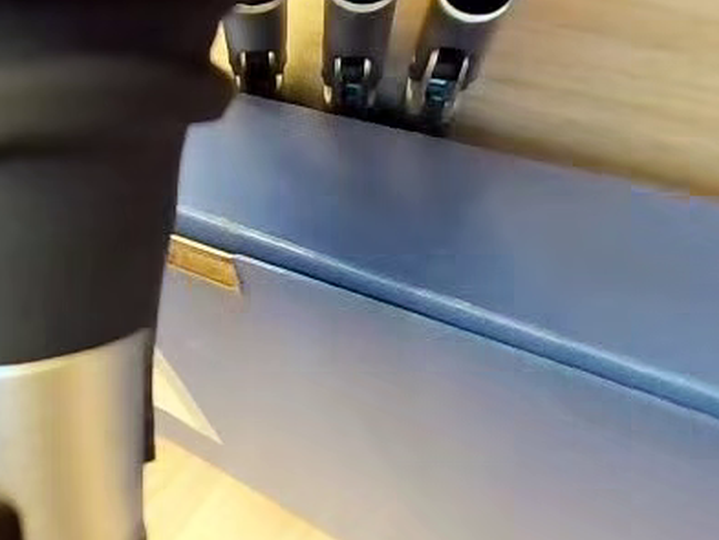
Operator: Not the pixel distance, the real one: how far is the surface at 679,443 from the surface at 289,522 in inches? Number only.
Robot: 8.7
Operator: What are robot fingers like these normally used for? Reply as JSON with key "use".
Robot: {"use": "gripping and holding objects"}
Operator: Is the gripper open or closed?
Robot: Open, with its digits apart
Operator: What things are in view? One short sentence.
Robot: A blue box-like object, a light wooden surface, and black and silver robot hand parts are in view.
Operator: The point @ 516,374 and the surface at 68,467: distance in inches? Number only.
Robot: 3.6
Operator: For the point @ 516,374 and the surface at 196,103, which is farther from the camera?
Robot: point @ 516,374
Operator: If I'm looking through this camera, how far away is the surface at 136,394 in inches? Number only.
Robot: 2.6
